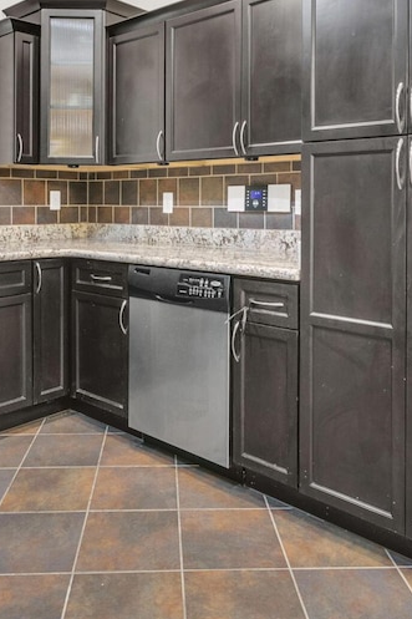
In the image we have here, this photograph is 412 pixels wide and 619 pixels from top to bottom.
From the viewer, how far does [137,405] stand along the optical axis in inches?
118

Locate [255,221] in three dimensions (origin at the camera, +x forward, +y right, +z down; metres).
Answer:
(3.09, 0.28, -0.50)

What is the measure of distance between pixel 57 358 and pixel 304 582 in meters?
1.82

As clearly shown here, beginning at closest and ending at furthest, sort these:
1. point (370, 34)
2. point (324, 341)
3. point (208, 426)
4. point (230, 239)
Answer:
point (370, 34) < point (324, 341) < point (208, 426) < point (230, 239)

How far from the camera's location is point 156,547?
7.19 feet

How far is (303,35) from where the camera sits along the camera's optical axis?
2.02 meters

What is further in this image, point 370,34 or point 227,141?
point 227,141

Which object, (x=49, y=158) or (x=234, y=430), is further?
(x=49, y=158)

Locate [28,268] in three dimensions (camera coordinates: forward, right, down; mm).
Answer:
(3059, -985, -238)

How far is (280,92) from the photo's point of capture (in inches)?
98.3

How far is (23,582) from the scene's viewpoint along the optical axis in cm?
199

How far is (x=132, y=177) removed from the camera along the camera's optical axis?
3754mm

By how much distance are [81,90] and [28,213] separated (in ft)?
3.13

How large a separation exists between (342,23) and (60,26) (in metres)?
2.01

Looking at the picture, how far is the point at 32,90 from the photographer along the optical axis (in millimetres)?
3242

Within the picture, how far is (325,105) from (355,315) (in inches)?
30.7

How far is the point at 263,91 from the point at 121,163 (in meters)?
1.12

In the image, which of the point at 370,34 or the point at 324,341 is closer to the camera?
the point at 370,34

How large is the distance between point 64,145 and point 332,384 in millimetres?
2179

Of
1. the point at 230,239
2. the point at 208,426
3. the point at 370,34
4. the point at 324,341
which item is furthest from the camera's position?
the point at 230,239

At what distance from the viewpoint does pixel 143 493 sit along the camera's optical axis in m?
2.55

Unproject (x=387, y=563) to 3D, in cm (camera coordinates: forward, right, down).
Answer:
(215, 61, 83)

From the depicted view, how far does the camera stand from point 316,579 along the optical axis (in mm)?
2049
